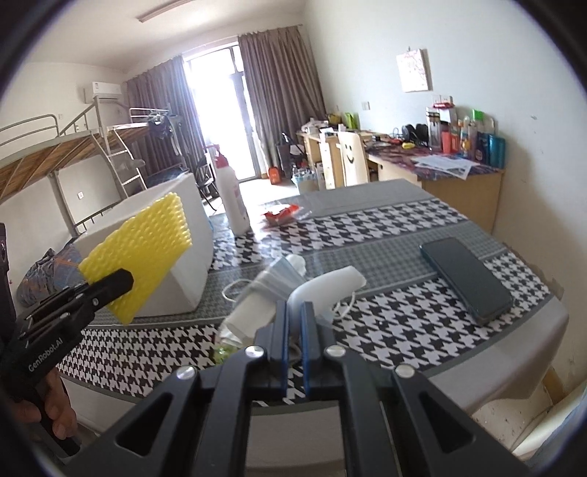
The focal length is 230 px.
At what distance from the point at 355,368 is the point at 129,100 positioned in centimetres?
476.0

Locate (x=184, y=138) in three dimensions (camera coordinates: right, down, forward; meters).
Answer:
(-1.836, -1.864, 3.097)

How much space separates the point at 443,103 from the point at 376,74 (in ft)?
3.090

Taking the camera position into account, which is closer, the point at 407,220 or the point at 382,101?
the point at 407,220

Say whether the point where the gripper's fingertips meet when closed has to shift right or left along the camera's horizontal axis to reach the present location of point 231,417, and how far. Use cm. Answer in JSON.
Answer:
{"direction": "left", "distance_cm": 1.8}

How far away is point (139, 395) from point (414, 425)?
287mm

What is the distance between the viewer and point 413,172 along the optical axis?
651 mm

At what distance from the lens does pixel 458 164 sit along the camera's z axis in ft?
2.187

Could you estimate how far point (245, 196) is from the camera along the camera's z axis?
315.1 centimetres

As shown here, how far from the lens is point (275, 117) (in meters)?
3.223

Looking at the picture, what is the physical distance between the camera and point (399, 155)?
87.9 cm

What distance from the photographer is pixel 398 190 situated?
0.526 metres

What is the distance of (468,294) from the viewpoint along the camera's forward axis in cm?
20.8

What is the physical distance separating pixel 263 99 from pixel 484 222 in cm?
353.1

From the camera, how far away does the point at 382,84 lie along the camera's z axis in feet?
4.585

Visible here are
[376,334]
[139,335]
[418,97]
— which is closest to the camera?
[376,334]

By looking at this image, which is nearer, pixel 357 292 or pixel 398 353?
pixel 398 353

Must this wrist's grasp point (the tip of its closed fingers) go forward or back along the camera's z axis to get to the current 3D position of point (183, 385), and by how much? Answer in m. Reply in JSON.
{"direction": "back", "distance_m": 0.072}

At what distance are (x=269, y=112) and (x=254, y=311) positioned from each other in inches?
148.49

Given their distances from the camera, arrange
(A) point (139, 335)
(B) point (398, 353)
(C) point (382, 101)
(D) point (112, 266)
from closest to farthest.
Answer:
(D) point (112, 266)
(B) point (398, 353)
(A) point (139, 335)
(C) point (382, 101)

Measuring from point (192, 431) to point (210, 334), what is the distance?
22.7 centimetres

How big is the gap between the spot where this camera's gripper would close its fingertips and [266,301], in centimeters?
8.6

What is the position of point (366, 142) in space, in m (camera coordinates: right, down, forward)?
(0.428, -0.639, 1.185)

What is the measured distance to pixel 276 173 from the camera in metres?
3.355

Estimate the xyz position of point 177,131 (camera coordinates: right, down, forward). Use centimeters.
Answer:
(-189.9, -191.9, 292.5)

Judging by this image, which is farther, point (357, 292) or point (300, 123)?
point (300, 123)

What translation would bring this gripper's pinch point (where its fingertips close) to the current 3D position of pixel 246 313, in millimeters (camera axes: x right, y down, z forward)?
(-45, 22, 68)
